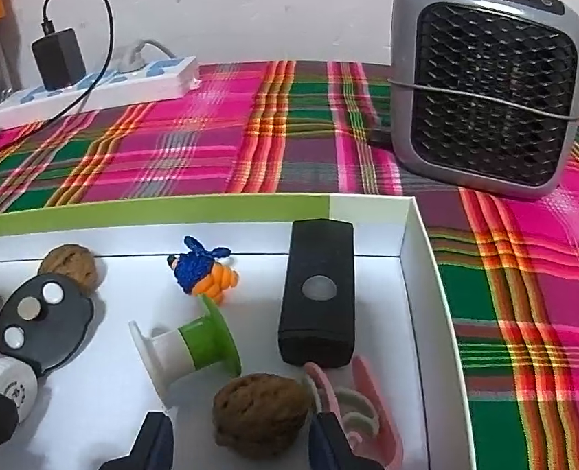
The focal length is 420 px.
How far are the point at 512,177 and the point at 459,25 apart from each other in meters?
0.093

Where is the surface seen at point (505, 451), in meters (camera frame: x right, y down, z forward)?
(0.082, 0.073, 0.125)

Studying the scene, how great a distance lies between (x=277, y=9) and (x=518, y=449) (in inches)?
21.55

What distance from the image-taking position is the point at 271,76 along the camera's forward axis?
0.434 metres

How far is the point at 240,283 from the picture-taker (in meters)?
0.189

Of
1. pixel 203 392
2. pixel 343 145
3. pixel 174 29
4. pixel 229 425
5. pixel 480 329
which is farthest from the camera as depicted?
pixel 174 29

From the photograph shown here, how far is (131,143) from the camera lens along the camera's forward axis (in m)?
0.311

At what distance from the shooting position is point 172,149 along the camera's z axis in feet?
0.993

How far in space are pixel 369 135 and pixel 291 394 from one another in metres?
0.225

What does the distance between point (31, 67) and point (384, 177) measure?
2.013 feet

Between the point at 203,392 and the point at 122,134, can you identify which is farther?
the point at 122,134

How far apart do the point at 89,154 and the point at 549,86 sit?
1.059 ft

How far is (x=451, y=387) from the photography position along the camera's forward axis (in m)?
0.116

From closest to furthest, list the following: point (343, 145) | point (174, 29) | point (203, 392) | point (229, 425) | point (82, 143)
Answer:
point (229, 425), point (203, 392), point (343, 145), point (82, 143), point (174, 29)

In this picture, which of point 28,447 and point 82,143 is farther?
point 82,143

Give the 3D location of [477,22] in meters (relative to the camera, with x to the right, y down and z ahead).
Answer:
(0.100, -0.116, 0.188)

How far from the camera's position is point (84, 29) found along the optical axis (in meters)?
0.529

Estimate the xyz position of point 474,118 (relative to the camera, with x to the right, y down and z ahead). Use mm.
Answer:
(105, -70, 220)

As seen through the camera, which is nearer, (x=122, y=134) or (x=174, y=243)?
(x=174, y=243)

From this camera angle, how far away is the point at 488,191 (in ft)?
0.816

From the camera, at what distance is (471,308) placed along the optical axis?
0.179 metres

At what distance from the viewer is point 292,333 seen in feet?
0.469

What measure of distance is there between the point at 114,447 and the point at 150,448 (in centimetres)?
5.6
